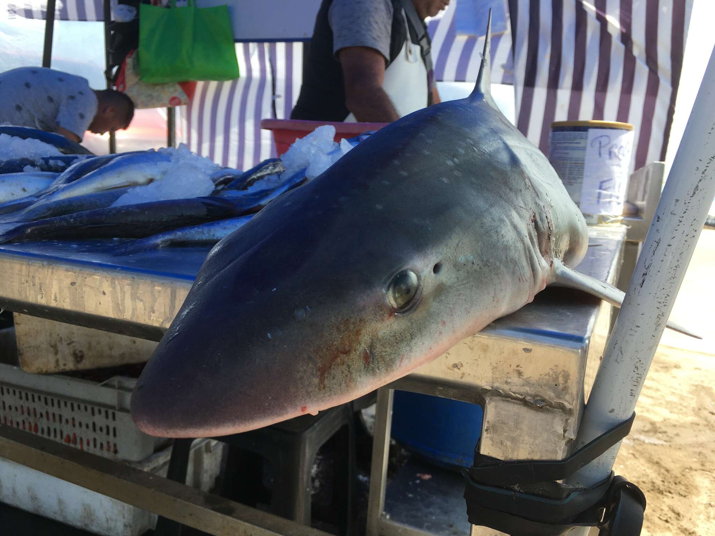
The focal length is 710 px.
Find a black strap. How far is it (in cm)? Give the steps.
Pixel: (549, 466)
Opposite edges: (476, 480), (629, 432)
Size in the image = √((629 - 476)² + (480 - 432)²) = 160 px
True size ≈ 13.6 cm
Distance = focal length · true size / size in the image = 710 · 13.6 / 160 = 60.4 cm
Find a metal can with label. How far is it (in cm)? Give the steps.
Pixel: (592, 164)
Opposite edges: (581, 121), (607, 221)
Size in the image = √((607 - 581)² + (221 - 121)²) = 103 px
True size ≈ 19.2 cm
Distance = focal length · true size / size in the image = 710 · 19.2 / 103 = 132.3 cm
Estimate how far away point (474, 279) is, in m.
0.621
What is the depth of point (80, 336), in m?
1.152
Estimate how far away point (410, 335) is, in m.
0.579
